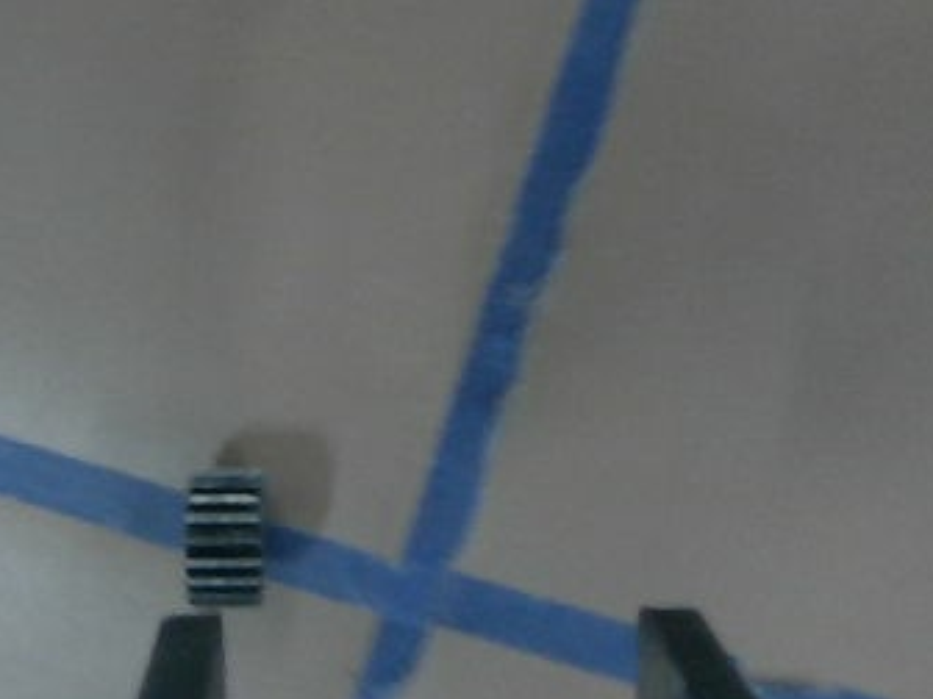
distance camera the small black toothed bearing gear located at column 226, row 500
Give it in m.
Approximately 0.216 m.

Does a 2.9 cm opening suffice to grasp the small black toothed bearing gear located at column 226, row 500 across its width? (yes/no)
yes

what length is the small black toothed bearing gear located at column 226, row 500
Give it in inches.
around 0.9 in

